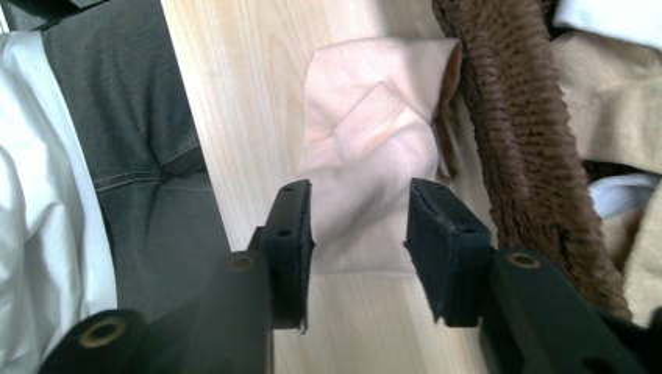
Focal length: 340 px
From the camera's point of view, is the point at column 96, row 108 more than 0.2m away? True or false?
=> true
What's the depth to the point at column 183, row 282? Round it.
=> Its depth is about 0.33m.
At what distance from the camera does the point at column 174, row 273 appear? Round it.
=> Somewhere near 0.33m.
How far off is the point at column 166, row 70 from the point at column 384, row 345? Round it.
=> It comes to 0.31m.
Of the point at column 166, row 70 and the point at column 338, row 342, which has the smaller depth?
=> It's the point at column 338, row 342.
